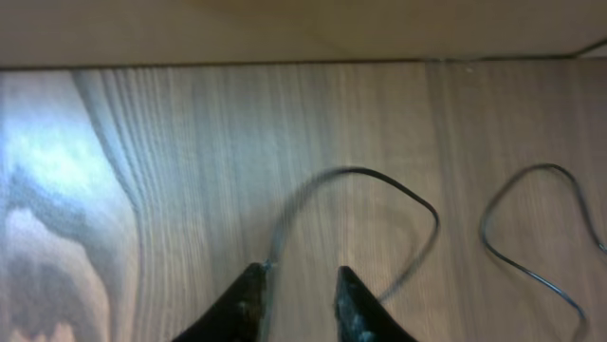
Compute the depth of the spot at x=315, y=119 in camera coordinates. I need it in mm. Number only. 288
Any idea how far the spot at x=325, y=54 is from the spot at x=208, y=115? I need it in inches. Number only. 4.6
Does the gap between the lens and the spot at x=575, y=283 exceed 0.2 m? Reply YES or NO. YES
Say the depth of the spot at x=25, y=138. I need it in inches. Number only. 10.0
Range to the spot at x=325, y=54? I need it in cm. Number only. 26.8
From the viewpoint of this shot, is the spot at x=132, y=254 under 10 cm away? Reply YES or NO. NO
